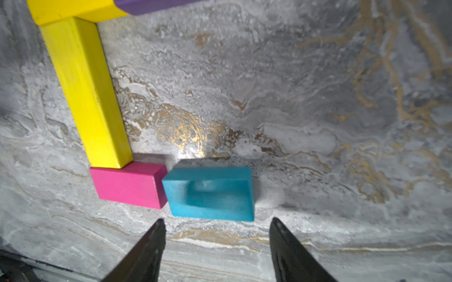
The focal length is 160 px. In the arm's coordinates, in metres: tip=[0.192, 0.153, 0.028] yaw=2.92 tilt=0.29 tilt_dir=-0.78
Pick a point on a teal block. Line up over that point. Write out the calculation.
Teal block: at (210, 193)
Going straight down, the gripper lands at: (223, 217)
Offset right in the image ≈ -0.008 m
Offset up in the image ≈ 0.017 m
Image right, in the arm's axes = (cos(yaw), sin(yaw)) = (cos(2.92), sin(2.92)) = (-0.976, 0.220)
Image up, in the arm's axes = (-sin(yaw), cos(yaw)) = (-0.220, -0.976)
Move = offset right · image right + offset up · image up = -0.008 · (-0.976, 0.220) + 0.017 · (-0.220, -0.976) = (0.004, -0.018) m
Target = tip + move = (0.192, 0.153) + (0.004, -0.018) = (0.196, 0.135) m
Length of the move = √(0.004² + (-0.018)²) = 0.018 m
Lined up to begin with (within 0.02 m)? 0.018 < 0.02, so yes
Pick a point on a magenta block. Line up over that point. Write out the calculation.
Magenta block: at (127, 184)
Going straight down, the gripper lands at: (223, 217)
Offset right in the image ≈ -0.075 m
Offset up in the image ≈ 0.009 m
Image right, in the arm's axes = (cos(yaw), sin(yaw)) = (cos(2.92), sin(2.92)) = (-0.976, 0.220)
Image up, in the arm's axes = (-sin(yaw), cos(yaw)) = (-0.220, -0.976)
Move = offset right · image right + offset up · image up = -0.075 · (-0.976, 0.220) + 0.009 · (-0.220, -0.976) = (0.071, -0.025) m
Target = tip + move = (0.192, 0.153) + (0.071, -0.025) = (0.263, 0.128) m
Length of the move = √(0.071² + (-0.025)²) = 0.075 m
Lined up to begin with (within 0.02 m)? 0.075 ≥ 0.02, so no
